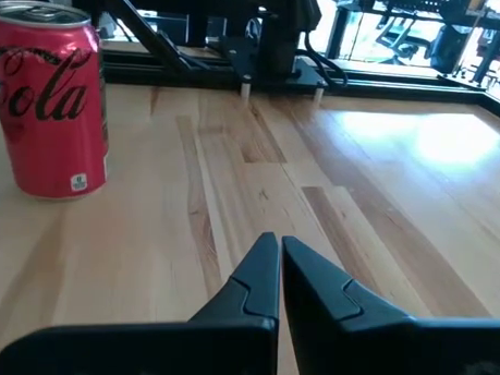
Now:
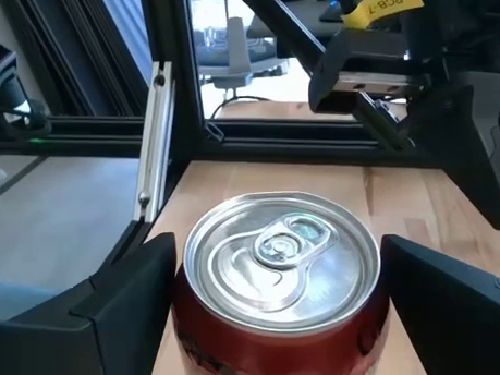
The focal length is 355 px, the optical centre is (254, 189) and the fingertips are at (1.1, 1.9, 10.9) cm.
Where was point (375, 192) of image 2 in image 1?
[158, 101]
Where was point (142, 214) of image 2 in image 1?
out of view
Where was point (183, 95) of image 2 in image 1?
out of view
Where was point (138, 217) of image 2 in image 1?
out of view
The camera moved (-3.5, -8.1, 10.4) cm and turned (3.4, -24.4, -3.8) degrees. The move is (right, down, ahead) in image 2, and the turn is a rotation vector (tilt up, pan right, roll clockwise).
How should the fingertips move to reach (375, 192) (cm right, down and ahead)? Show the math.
Same point in image 1: (158, 101)
Lens distortion: small
With the camera's turn undone = (158, 101) rotated by (-3.4, 24.4, 3.8) degrees = (317, 124)
Parallax in y = 124 - 192 = -68 px
Pixels from centre = 124 - 189 = -65 px
Depth = (focal length × move down - pixels from centre × move ahead) / parallax = (355 × (-8.1) - (-65) × 10.4) / (-68) = (-2875.5 - (-676)) / (-68) = -2199.5 / (-68) = 32.3 cm
Right of the camera = (x - centre x) × depth / focal length = (375 - 254) × 32.3 / 355 = 11.0 cm
Down from the camera = (y - centre y) × depth / focal length = (192 - 189) × 32.3 / 355 = 0.3 cm
Offset = (right, down, depth) - fingertips = (11.0, 0.3, 32.3) - (1.1, 1.9, 10.9) = (9.9, -1.6, 21.4) cm
Between the fingers? no
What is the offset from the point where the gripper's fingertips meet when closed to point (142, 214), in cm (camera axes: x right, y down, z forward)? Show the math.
Same point in image 1: out of view, so can't triangulate
Depth by eye ≈ 30.1 cm
Right of the camera = (x - centre x) × depth / focal length = (142 - 254) × 30.1 / 355 = -9.5 cm
Down from the camera = (y - centre y) × depth / focal length = (214 - 189) × 30.1 / 355 = 2.1 cm
Offset = (right, down, depth) - fingertips = (-9.5, 2.1, 30.1) - (1.1, 1.9, 10.9) = (-10.6, 0.2, 19.2) cm
Between the fingers? no
